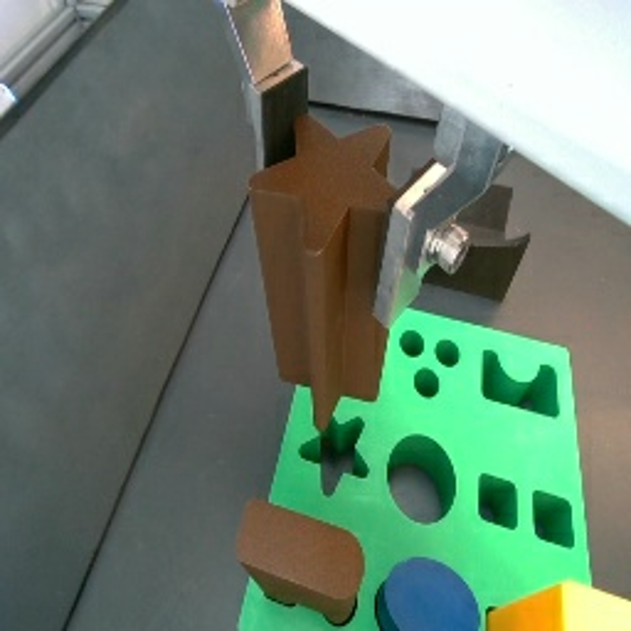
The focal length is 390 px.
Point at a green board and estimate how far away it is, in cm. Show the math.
Location: (486, 417)
Endpoints: (275, 482), (577, 452)
Size in pixels = √((577 − 275)² + (482 − 452)²) = 303 px
True size ≈ 23.8 cm
Distance from the camera = focal length × true size / size in pixels = 390 × 23.8 / 303 = 30.6 cm
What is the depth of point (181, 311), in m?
0.420
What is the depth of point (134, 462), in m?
0.366
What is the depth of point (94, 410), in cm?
34.4
